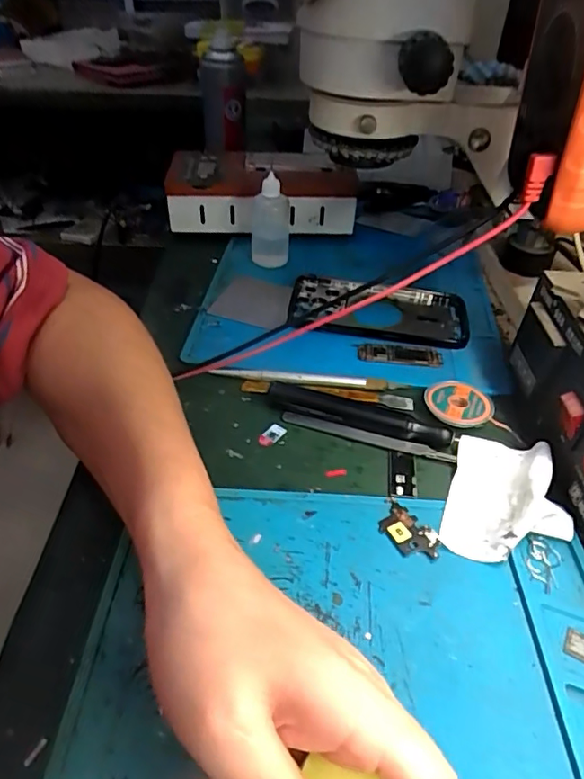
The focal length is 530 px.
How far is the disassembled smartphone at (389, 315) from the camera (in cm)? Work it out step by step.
Opposite edges: (289, 299), (468, 323)
Physical size across the line of sight ≈ 15.4 cm
Size in pixels = √((468 - 289)² + (323 - 299)²) = 181 px
Depth = focal length · physical size / size in pixels = 530 · 15.4 / 181 = 45.1 cm
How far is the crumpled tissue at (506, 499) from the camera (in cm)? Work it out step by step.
Opposite edges: (439, 525), (574, 526)
Physical size across the line of sight ≈ 7.7 cm
Size in pixels = √((574 - 439)² + (526 - 525)²) = 135 px
Depth = focal length · physical size / size in pixels = 530 · 7.7 / 135 = 30.2 cm
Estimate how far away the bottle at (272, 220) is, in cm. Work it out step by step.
Opposite edges: (271, 171), (269, 269)
Physical size across the line of sight ≈ 9.0 cm
Size in pixels = √((271 - 269)² + (269 - 171)²) = 98 px
Depth = focal length · physical size / size in pixels = 530 · 9.0 / 98 = 48.7 cm
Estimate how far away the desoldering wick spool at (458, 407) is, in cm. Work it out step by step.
Opposite edges: (424, 391), (492, 418)
Physical size across the line of sight ≈ 5.0 cm
Size in pixels = √((492 - 424)² + (418 - 391)²) = 73 px
Depth = focal length · physical size / size in pixels = 530 · 5.0 / 73 = 36.3 cm
